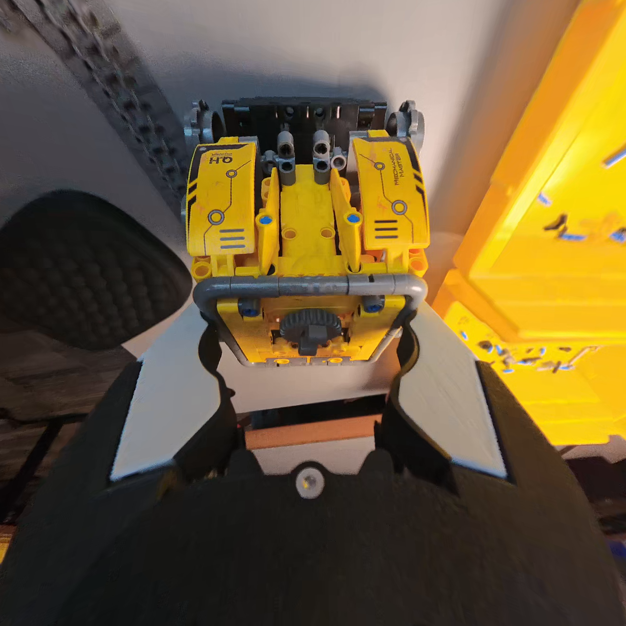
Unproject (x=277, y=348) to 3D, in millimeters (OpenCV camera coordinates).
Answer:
(-18, 18, 137)

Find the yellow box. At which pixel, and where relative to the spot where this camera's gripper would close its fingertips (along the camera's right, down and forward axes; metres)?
[542,237], offset (0.199, -0.051, 0.075)

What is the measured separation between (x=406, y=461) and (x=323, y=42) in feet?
0.65

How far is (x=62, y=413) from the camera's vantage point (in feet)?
6.25

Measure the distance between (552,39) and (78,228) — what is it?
0.32 m

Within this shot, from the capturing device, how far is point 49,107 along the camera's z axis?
0.15 m

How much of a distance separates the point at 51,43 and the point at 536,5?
9.82 inches

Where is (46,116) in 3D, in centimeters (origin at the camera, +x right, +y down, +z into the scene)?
(-16.0, -11.8, 15.8)

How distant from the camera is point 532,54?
14.8 cm

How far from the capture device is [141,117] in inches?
6.24

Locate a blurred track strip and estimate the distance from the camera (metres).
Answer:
(111,78), 0.145 metres

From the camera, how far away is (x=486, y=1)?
0.13 meters

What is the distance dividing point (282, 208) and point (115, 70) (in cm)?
12.8

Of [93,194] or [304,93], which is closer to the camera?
[304,93]

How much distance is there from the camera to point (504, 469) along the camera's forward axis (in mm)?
58

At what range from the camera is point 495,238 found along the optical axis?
17.2 cm

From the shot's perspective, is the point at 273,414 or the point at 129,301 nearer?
the point at 129,301

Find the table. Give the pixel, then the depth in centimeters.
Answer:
(271, 51), 14.2 centimeters

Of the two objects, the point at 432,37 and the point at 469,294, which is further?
the point at 469,294

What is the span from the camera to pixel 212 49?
0.462ft

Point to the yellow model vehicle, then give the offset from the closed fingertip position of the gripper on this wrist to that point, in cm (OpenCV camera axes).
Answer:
(306, 220), offset (-0.3, -2.7, -3.6)

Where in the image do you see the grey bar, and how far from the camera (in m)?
(310, 284), 0.092 m
